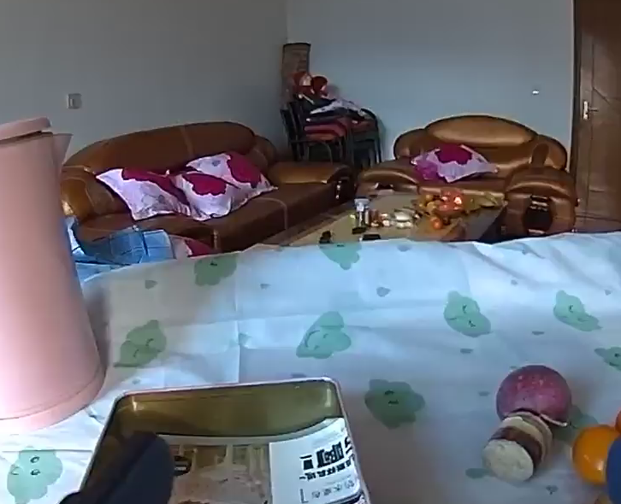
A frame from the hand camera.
Would the point at (128, 132) be more than 2 m from the camera in this shot? Format: JSON
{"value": true}

Would the point at (511, 264) be more than 0.36 m from the camera in this shot? Format: JSON
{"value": true}

Would the point at (474, 156) be more than 2 m from the camera in this shot? Format: JSON
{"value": true}

Would the point at (67, 42) be more than 4.8 m from the camera in this shot? Format: JSON
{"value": false}

Would the point at (175, 363) be more than 0.89 m from the camera in this shot? Format: JSON
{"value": false}

Would the point at (409, 72) be more than 3 m from the camera in this shot? Format: JSON
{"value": true}

